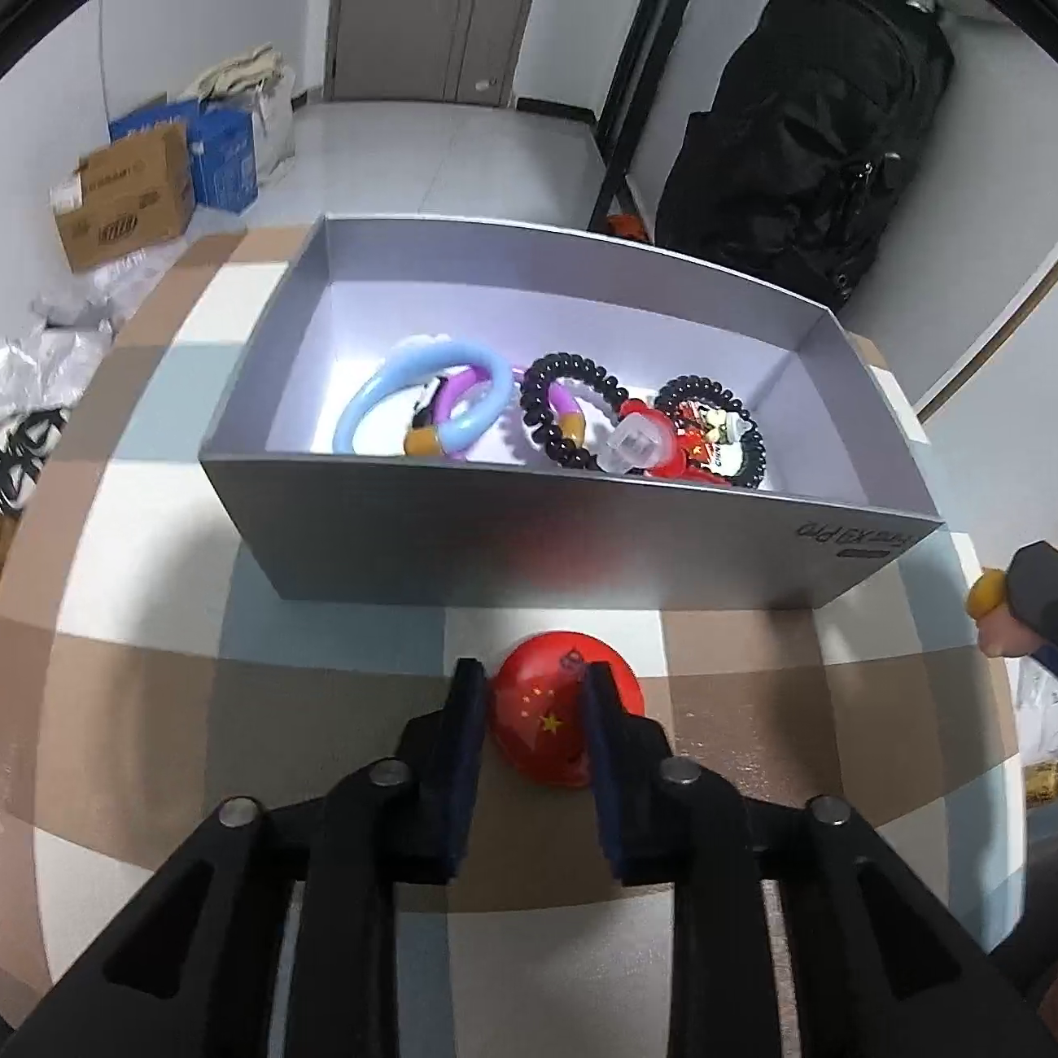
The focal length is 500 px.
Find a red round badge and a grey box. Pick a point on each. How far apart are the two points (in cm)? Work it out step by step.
Red round badge: pixel (538, 732), depth ~ 11.0 cm
Grey box: pixel (379, 526), depth ~ 9.7 cm
Offset across the image ~ 5.6 cm
Depth offset = 11.0 - 9.7 = 1.3 cm
Distance = sqrt(offset across the image**2 + depth offset**2) = sqrt(5.6**2 + 1.3**2) = 5.7 cm
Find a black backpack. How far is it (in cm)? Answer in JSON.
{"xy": [786, 181], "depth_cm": 29.9}
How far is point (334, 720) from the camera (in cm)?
11.6
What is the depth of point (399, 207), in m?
0.980
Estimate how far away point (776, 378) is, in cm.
18.3
